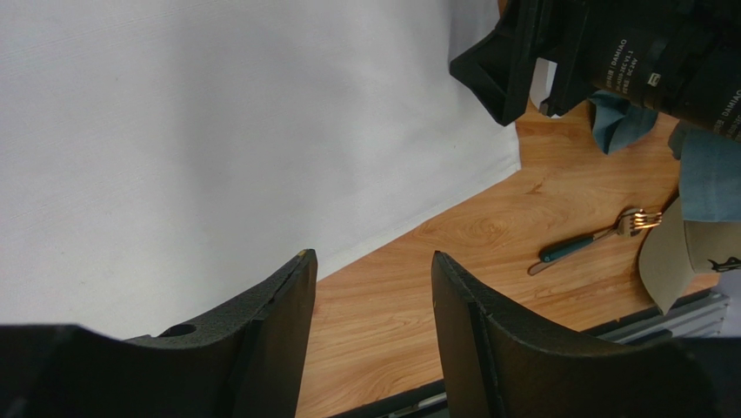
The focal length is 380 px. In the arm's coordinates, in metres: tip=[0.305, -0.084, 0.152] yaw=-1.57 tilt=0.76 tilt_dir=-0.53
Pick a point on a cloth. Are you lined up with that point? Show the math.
Cloth: pixel (235, 132)
Going straight down, the gripper lands at: (287, 193)
Error right in the picture ≈ -0.034 m
Error up in the picture ≈ 0.044 m
Picture right, in the arm's axes = (cos(yaw), sin(yaw)) = (cos(-1.57), sin(-1.57)) = (0.001, -1.000)
Picture up, in the arm's axes = (-sin(yaw), cos(yaw)) = (1.000, 0.001)
Move = error right × picture right + error up × picture up = -0.034 × (0.001, -1.000) + 0.044 × (1.000, 0.001) = (0.044, 0.034) m
Goal = tip + move = (0.305, -0.084) + (0.044, 0.034) = (0.349, -0.050) m
Distance to move = √(0.044² + 0.034²) = 0.056 m
Lined up (within 0.02 m)? 0.056 ≥ 0.02, so no
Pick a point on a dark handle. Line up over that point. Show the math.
Dark handle: pixel (559, 250)
Going straight down, the gripper lands at: (287, 193)
Error right in the picture ≈ 0.305 m
Error up in the picture ≈ -0.086 m
Picture right, in the arm's axes = (cos(yaw), sin(yaw)) = (cos(-1.57), sin(-1.57)) = (0.001, -1.000)
Picture up, in the arm's axes = (-sin(yaw), cos(yaw)) = (1.000, 0.001)
Move = error right × picture right + error up × picture up = 0.305 × (0.001, -1.000) + (-0.086) × (1.000, 0.001) = (-0.086, -0.305) m
Goal = tip + move = (0.305, -0.084) + (-0.086, -0.305) = (0.219, -0.389) m
Distance to move = √((-0.086)² + (-0.305)²) = 0.317 m
Lined up before the move (within 0.02 m)? 0.317 ≥ 0.02, so no
